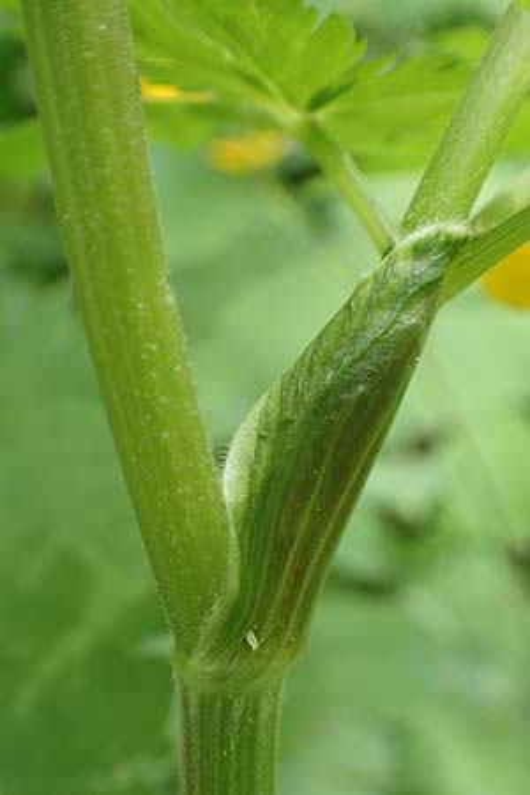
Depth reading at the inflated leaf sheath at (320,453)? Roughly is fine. approx. 198 mm
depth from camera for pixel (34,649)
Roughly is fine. approx. 331 mm
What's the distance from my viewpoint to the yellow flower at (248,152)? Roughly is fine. approx. 476 mm
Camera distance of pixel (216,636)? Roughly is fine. approx. 206 mm
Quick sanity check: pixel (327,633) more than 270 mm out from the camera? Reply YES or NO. YES
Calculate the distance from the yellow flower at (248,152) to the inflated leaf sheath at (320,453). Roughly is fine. approx. 283 mm
